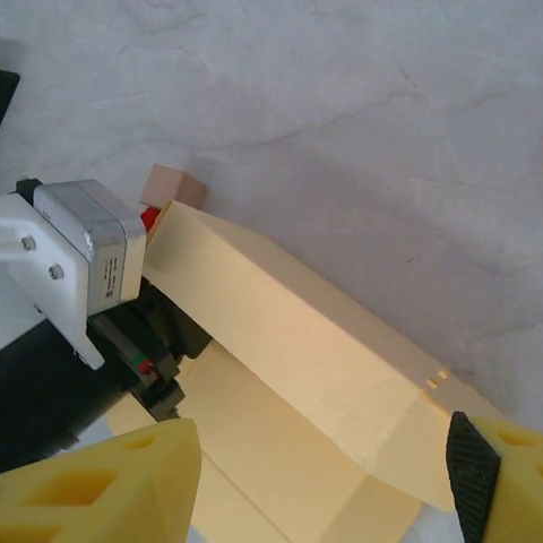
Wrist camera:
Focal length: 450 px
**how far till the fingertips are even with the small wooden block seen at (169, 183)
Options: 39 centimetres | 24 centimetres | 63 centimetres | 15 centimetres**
24 centimetres

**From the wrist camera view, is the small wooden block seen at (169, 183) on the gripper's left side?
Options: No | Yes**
Yes

